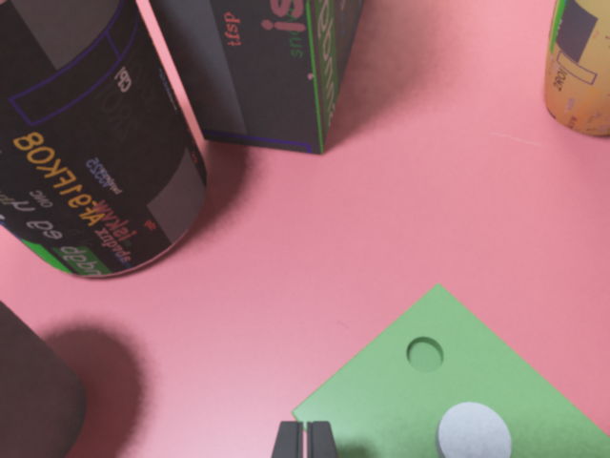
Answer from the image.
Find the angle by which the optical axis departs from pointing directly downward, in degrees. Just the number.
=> 31
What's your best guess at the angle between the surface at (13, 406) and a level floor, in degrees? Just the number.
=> 83
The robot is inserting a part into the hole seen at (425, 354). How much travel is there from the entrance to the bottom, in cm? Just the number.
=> 0.6
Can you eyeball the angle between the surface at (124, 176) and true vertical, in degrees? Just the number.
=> 0
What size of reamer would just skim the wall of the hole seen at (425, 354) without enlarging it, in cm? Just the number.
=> 1.1
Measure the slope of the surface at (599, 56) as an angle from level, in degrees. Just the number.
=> 84
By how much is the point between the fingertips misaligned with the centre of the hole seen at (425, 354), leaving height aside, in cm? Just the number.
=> 4.6
